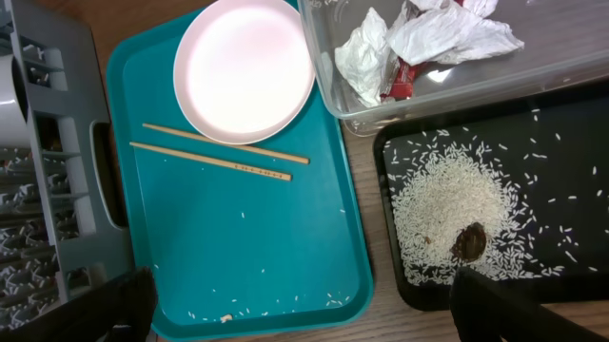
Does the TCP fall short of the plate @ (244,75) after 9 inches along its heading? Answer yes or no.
Yes
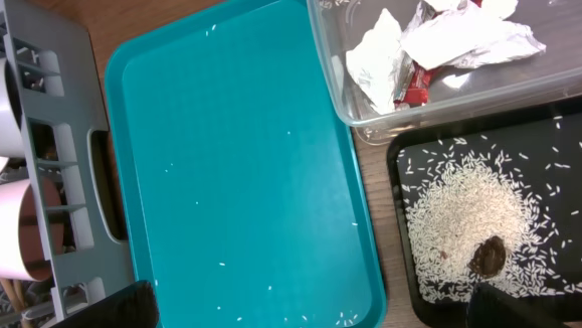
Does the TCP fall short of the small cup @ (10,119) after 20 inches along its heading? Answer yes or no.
No
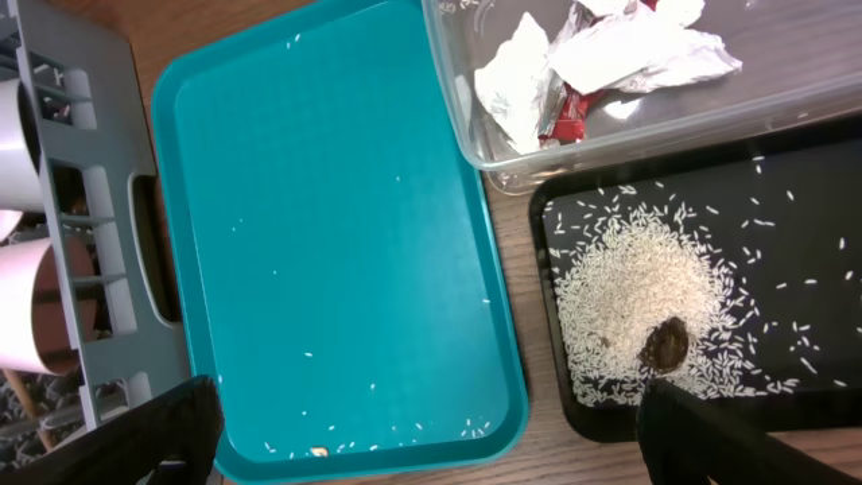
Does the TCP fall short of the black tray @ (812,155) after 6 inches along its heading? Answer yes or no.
Yes
